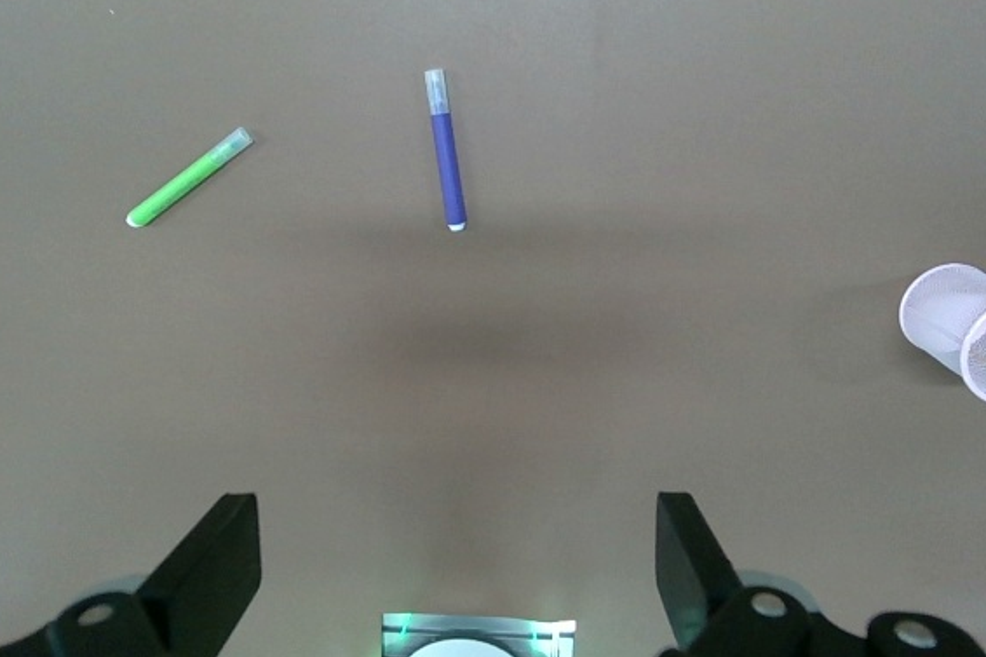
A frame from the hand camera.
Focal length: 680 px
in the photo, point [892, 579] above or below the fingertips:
below
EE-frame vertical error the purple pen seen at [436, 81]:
165 millimeters up
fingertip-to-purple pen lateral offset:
42 millimeters to the left
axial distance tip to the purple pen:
386 millimeters
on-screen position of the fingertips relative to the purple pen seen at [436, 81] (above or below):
below
